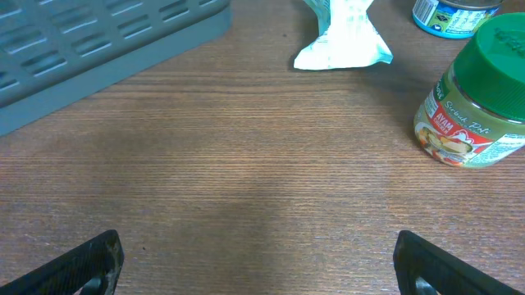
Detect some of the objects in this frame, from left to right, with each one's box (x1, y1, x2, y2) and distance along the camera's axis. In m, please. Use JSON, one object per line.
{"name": "gray plastic basket", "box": [0, 0, 231, 135], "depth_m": 0.200}
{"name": "white plastic packet", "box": [294, 0, 393, 70], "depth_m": 0.227}
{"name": "blue tin can", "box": [413, 0, 504, 39], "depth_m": 0.260}
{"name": "jar with green lid", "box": [414, 13, 525, 168], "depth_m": 0.160}

